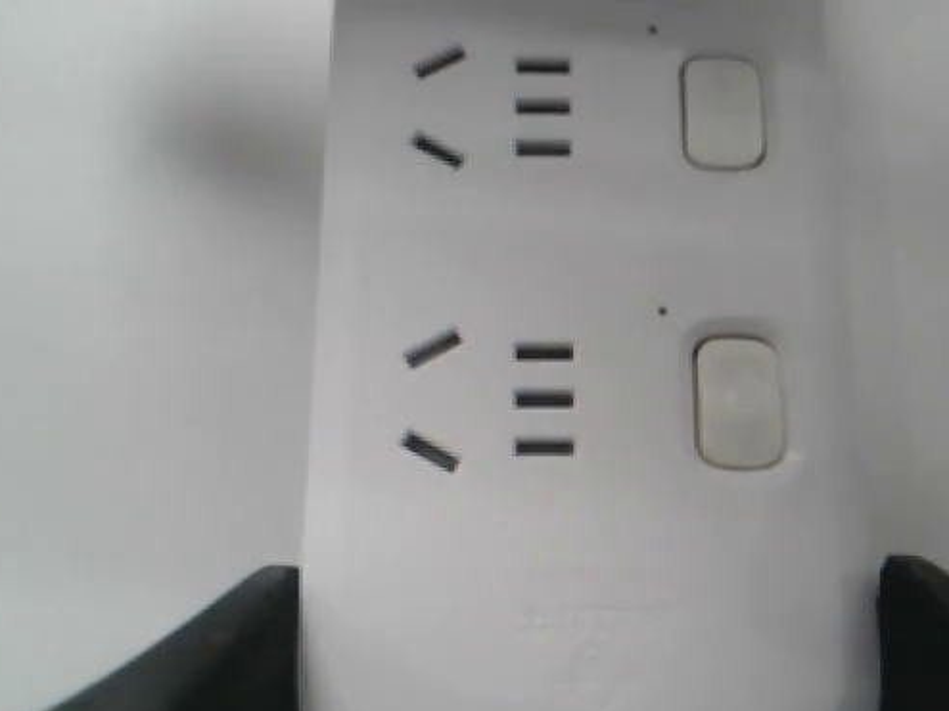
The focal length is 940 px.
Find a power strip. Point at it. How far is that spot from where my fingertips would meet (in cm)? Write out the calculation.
Where the fingertips would meet: at (594, 668), depth ≈ 12.0 cm
Power strip: at (585, 652), depth ≈ 10.1 cm
Forward = object depth - fingertip depth = 10.1 - 12.0 = -1.9 cm
Right of the fingertips ≈ -0.1 cm
Down from the fingertips ≈ -0.7 cm
Total distance = sqrt(forward^2 + right^2 + down^2) = sqrt((-1.9)^2 + (-0.1)^2 + (-0.7)^2) = 2.0 cm
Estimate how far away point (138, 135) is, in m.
0.154
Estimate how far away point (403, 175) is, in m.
0.113
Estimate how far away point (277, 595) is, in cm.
11.0
